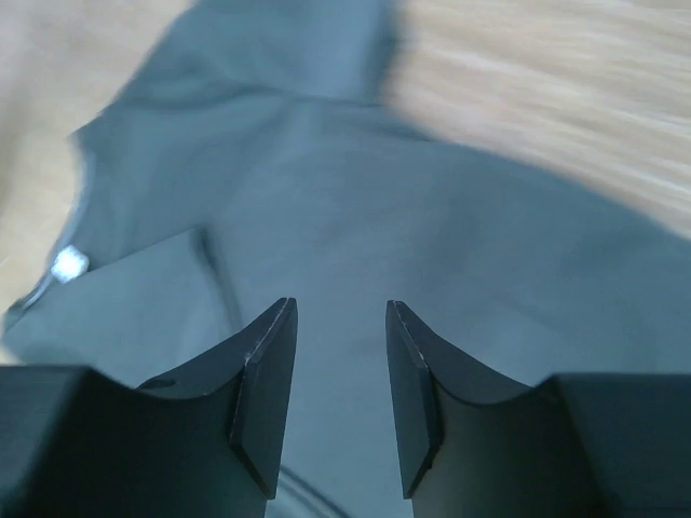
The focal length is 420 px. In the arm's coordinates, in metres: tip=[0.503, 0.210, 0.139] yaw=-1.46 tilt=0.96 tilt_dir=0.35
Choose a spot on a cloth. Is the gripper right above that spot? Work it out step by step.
Cloth: pixel (255, 177)
Where the gripper would land: (403, 296)
Gap right in the image ~ -0.105 m
Gap up in the image ~ 0.081 m
Image right, in the arm's axes = (cos(yaw), sin(yaw)) = (cos(-1.46), sin(-1.46)) = (0.111, -0.994)
Image up, in the arm's axes = (-sin(yaw), cos(yaw)) = (0.994, 0.111)
Move = gap right * image right + gap up * image up = -0.105 * (0.111, -0.994) + 0.081 * (0.994, 0.111) = (0.069, 0.113) m
Target = tip + move = (0.503, 0.210) + (0.069, 0.113) = (0.572, 0.323) m
Distance to move = sqrt(0.069**2 + 0.113**2) = 0.132 m
Lined up (within 0.02 m)? 0.132 >= 0.02, so no
